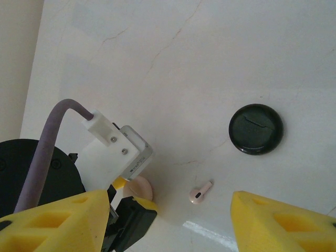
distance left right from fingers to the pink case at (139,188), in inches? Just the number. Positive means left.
1.6

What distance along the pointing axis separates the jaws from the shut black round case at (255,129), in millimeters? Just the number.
99

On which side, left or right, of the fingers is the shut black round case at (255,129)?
right

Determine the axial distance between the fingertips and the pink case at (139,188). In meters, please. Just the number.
0.140

